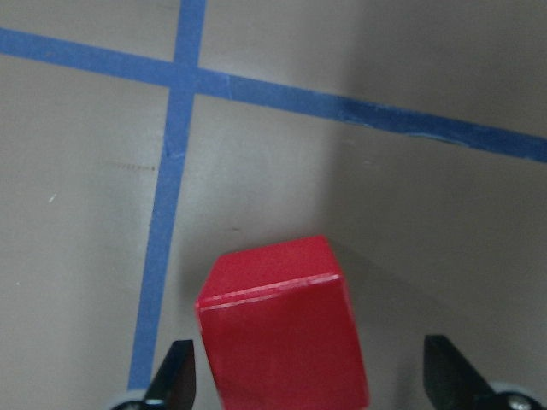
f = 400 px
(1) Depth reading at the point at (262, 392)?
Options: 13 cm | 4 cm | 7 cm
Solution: 13 cm
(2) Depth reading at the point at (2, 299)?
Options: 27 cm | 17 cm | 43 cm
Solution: 17 cm
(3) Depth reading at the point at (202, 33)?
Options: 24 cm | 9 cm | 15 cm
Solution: 15 cm
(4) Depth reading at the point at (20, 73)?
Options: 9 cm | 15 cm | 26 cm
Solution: 15 cm
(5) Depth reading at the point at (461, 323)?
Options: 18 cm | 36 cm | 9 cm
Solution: 18 cm
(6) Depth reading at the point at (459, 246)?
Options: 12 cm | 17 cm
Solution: 17 cm
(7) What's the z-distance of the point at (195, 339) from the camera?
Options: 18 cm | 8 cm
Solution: 18 cm
